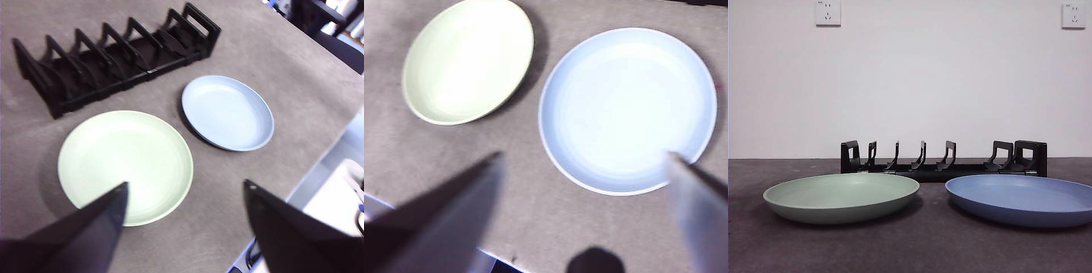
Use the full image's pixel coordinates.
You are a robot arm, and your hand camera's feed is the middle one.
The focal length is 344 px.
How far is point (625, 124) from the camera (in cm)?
39.8
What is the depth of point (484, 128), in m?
0.448
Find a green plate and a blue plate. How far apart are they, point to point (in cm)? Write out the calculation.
Green plate: at (468, 58), depth ≈ 50.3 cm
Blue plate: at (628, 109), depth ≈ 40.5 cm
Offset in the image plane ≈ 23.3 cm
Depth offset = 50.3 − 40.5 = 9.8 cm
Straight-line distance = √(offset in the image plane² + depth offset²) = √(23.3² + 9.8²) = 25.3 cm
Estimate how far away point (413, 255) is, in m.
0.072
